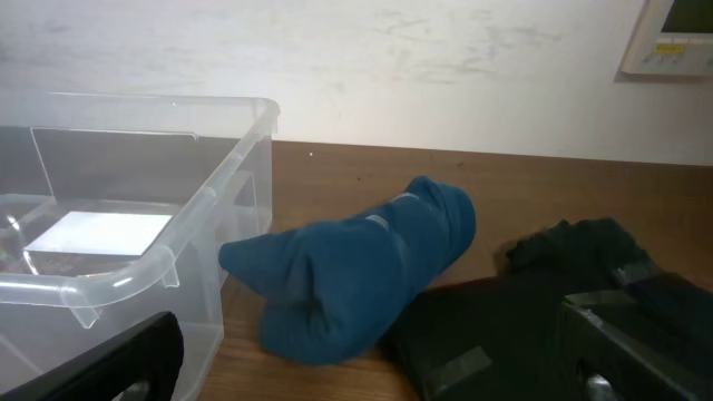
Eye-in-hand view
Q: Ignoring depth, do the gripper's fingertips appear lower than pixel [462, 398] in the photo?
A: no
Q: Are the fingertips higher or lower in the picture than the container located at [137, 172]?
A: lower
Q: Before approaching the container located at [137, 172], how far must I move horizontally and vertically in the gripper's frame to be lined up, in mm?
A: left by 259 / down by 77
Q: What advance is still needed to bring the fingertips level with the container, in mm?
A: 329
